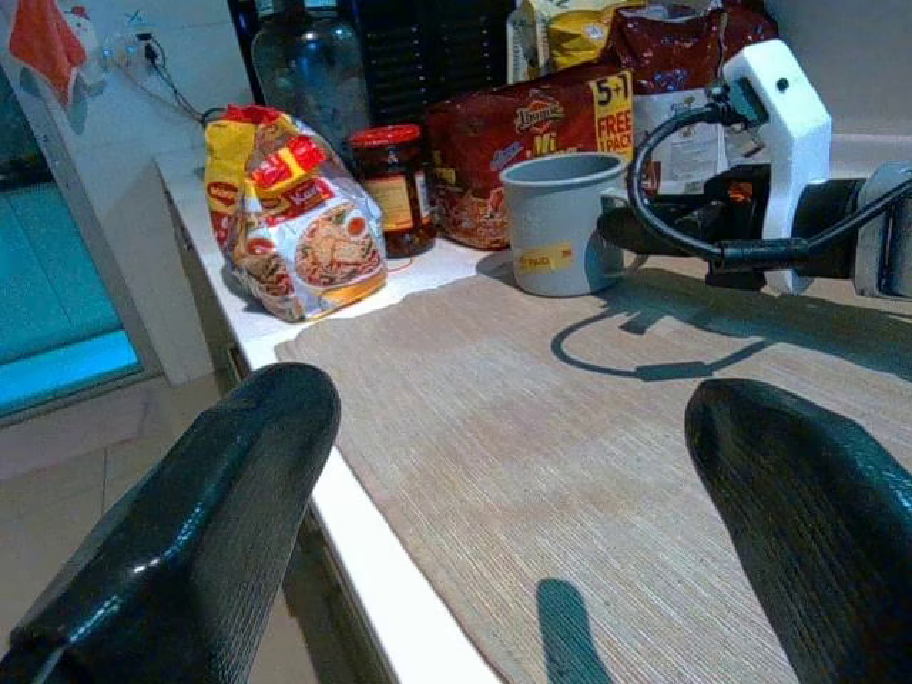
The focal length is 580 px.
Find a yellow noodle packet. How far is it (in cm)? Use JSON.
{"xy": [291, 215], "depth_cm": 40.7}
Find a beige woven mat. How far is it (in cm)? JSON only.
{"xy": [570, 443], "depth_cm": 25.5}
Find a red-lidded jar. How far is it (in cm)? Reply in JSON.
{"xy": [392, 185], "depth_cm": 48.9}
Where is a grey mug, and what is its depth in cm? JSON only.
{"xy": [563, 220], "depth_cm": 36.3}
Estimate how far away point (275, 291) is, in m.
0.412
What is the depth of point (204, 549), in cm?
6.1
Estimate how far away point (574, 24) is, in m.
0.581
